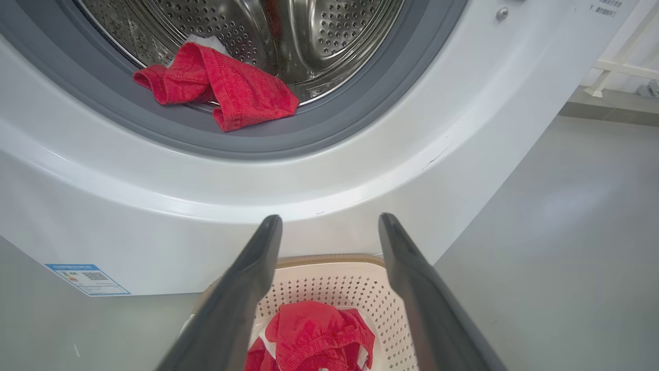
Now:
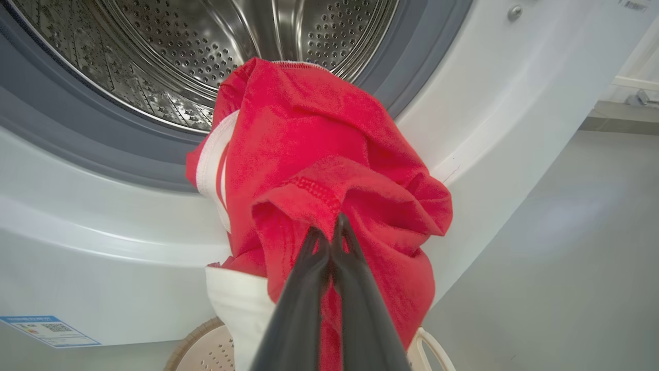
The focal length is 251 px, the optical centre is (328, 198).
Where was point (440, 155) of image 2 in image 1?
[435, 135]
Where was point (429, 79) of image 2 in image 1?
[426, 68]
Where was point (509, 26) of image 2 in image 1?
[497, 24]
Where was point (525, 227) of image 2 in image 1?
[520, 212]
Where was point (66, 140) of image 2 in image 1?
[122, 110]
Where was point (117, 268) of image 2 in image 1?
[156, 221]
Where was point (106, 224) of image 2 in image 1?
[148, 183]
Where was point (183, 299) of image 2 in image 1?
[207, 253]
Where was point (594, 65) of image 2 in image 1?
[571, 60]
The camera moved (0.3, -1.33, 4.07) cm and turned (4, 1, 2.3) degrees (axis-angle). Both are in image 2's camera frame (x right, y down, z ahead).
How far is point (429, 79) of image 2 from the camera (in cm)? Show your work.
Same point in image 1: (426, 68)
Lens distortion: small
With the camera's turn undone = (426, 68) rotated by (-4, -1, -2.3) degrees = (413, 87)
Parallax in x = 413 - 429 = -16 px
Pixels from centre = 413 - 328 = 85 px
Depth = (focal length * move right - pixels from centre * move ahead) / parallax = (251 * 0.3 - 85 * 4.07) / (-16) = (75.3 - 345.95) / (-16) = -270.65 / (-16) = 16.9 cm
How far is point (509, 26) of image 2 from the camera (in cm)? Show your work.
Same point in image 1: (497, 24)
Lens distortion: too large to triangulate
Estimated depth: about 16.0 cm
